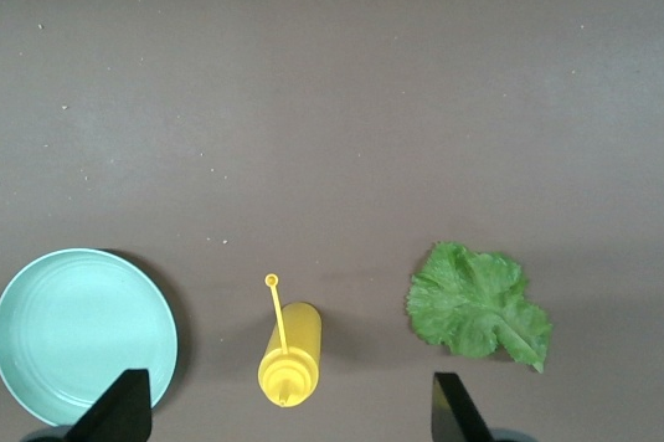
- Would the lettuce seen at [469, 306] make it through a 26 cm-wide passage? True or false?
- True.
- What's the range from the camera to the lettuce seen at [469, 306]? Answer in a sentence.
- The distance between the lens and the lettuce seen at [469, 306] is 49.4 cm.
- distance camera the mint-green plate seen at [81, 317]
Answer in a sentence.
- From the lens, the mint-green plate seen at [81, 317] is about 52.0 cm away.
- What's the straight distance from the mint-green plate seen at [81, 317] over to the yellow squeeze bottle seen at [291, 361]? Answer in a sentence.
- The direct distance between the mint-green plate seen at [81, 317] and the yellow squeeze bottle seen at [291, 361] works out to 28.5 cm.
